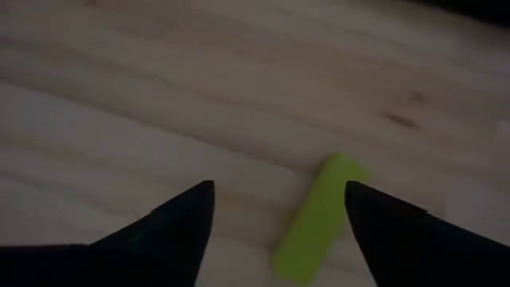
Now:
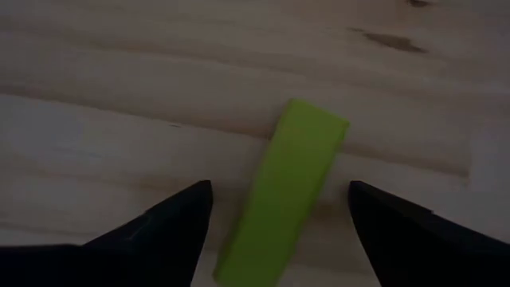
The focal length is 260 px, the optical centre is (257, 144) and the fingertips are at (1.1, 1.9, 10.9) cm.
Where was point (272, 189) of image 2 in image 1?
[315, 210]
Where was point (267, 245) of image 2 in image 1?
[308, 246]
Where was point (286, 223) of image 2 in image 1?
[323, 233]
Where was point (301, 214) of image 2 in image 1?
[333, 228]
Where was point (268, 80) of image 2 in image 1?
[316, 136]
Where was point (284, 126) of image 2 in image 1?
[329, 170]
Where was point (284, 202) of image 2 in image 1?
[323, 220]
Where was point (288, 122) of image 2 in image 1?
[330, 167]
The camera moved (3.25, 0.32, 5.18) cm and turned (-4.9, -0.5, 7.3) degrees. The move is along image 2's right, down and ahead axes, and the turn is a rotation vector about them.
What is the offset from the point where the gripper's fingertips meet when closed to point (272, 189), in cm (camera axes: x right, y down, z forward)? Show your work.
Same point in image 1: (315, 210)
Lens distortion: small
Corrected for the turn = (315, 210) rotated by (4.9, 0.5, -7.3) degrees = (323, 179)
Disparity in x = 323 - 272 = 51 px
Pixels from centre = 323 - 257 = 66 px
Depth = (focal length * move right - pixels from centre * move ahead) / disparity = (260 * 3.25 - 66 * 5.18) / 51 = (845 - 341.88) / 51 = 503.12 / 51 = 9.9 cm
Right of the camera = (x - centre x) * depth / focal length = (272 - 257) * 9.9 / 260 = 0.6 cm
Down from the camera = (y - centre y) * depth / focal length = (189 - 144) * 9.9 / 260 = 1.7 cm
From the fingertips = (right, down, depth) - fingertips = (0.6, 1.7, 9.9) - (1.1, 1.9, 10.9) = (-0.5, -0.2, -1.0) cm
Between the fingers? yes
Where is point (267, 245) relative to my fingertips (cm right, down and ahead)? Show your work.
Same point in image 1: (308, 246)
Lens distortion: small
Corrected for the turn = (308, 246) rotated by (4.9, 0.5, -7.3) degrees = (320, 214)
Disparity in x = 320 - 267 = 53 px
Pixels from centre = 320 - 257 = 63 px
Depth = (focal length * move right - pixels from centre * move ahead) / disparity = (260 * 3.25 - 63 * 5.18) / 53 = (845 - 326.34) / 53 = 518.66 / 53 = 9.8 cm
Right of the camera = (x - centre x) * depth / focal length = (267 - 257) * 9.8 / 260 = 0.4 cm
Down from the camera = (y - centre y) * depth / focal length = (245 - 144) * 9.8 / 260 = 3.8 cm
From the fingertips = (right, down, depth) - fingertips = (0.4, 3.8, 9.8) - (1.1, 1.9, 10.9) = (-0.7, 1.9, -1.1) cm
Between the fingers? maybe
